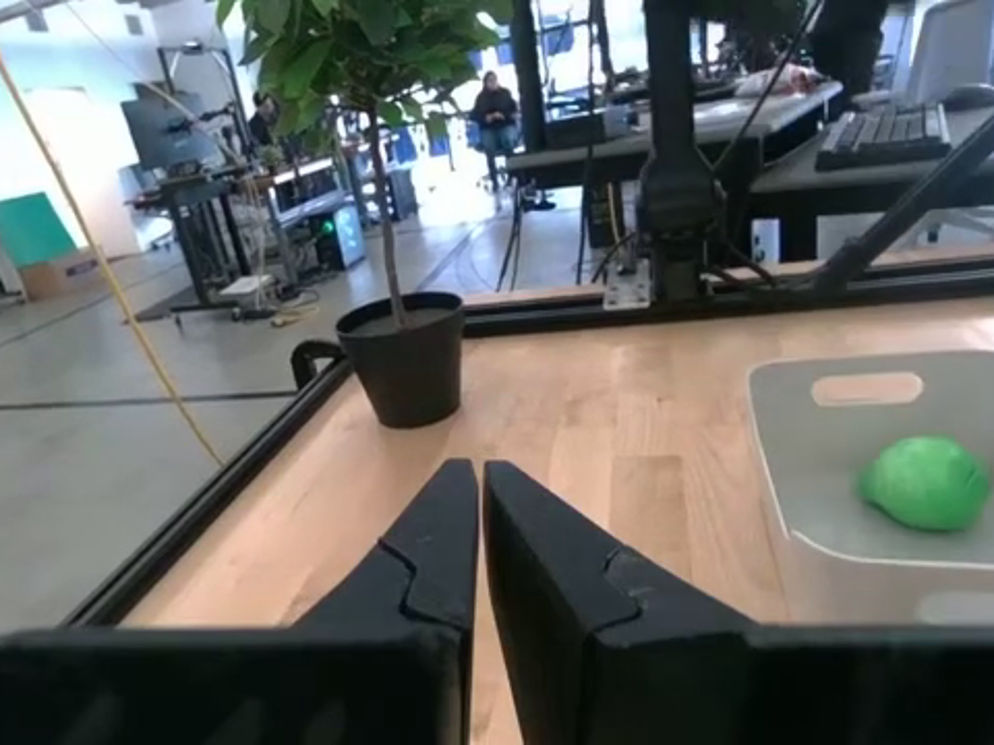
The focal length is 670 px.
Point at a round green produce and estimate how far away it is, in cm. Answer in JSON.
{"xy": [924, 483], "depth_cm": 35.0}
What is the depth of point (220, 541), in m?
0.504
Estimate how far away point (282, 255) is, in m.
5.001
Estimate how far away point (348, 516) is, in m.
0.503
